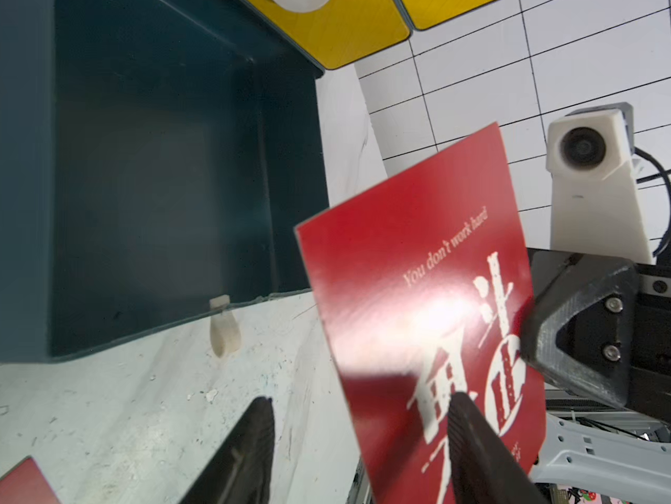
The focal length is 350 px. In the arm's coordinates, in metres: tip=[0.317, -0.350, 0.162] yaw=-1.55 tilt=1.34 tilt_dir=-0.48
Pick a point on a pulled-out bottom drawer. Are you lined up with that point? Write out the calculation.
Pulled-out bottom drawer: at (14, 164)
Where the gripper would land if lowered straight down: (352, 406)
Offset right in the image: about -0.062 m
Offset up in the image: about 0.069 m
Image right, in the arm's axes = (cos(yaw), sin(yaw)) = (cos(-1.55), sin(-1.55)) = (0.021, -1.000)
Image up, in the arm's axes = (-sin(yaw), cos(yaw)) = (1.000, 0.021)
Move = offset right * image right + offset up * image up = -0.062 * (0.021, -1.000) + 0.069 * (1.000, 0.021) = (0.068, 0.063) m
New position = tip + move = (0.317, -0.350) + (0.068, 0.063) = (0.385, -0.287) m
Distance to move = sqrt(0.068^2 + 0.063^2) = 0.093 m
Lined up (within 0.02 m)? 0.093 >= 0.02, so no
